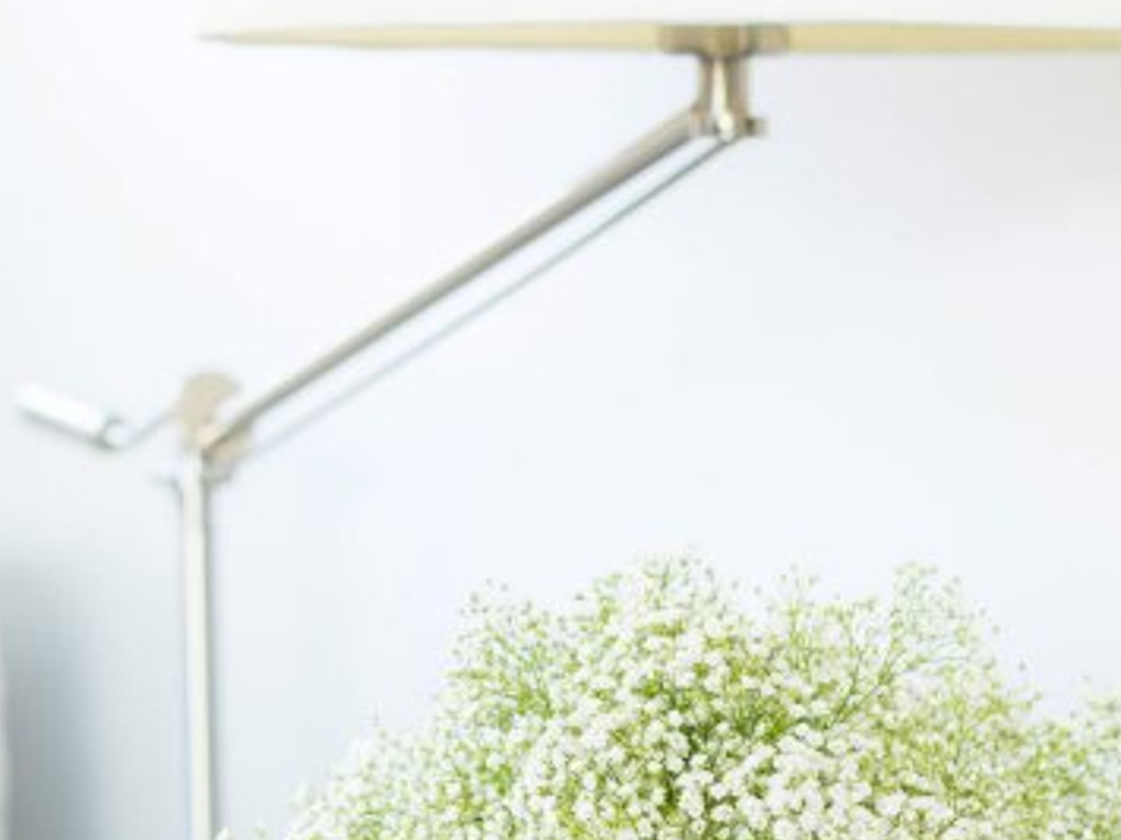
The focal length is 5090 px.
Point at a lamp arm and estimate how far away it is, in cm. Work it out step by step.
Location: (437, 301)
Edges: (102, 453), (753, 118)
Apparent span = sqrt((753 - 102)^2 + (453 - 118)^2) = 732 px
True span: about 29.1 cm
Distance = focal length * true span / apparent span = 5090 * 29.1 / 732 = 202.3 cm
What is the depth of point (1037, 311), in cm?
189.9
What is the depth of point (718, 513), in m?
2.030
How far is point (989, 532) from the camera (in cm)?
192.0
